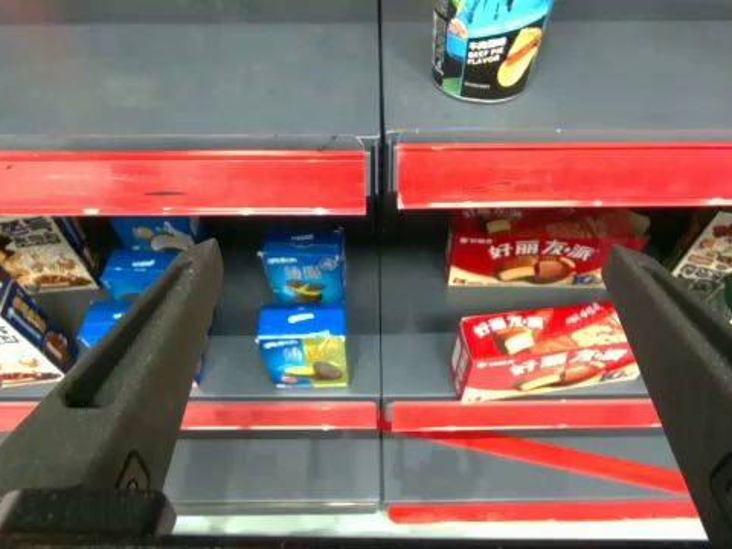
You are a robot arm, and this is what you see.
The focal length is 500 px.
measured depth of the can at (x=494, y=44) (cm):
31.4
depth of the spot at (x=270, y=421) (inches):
24.5
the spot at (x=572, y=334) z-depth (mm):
544
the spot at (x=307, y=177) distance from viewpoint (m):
0.329
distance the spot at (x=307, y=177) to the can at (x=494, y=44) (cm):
14.6
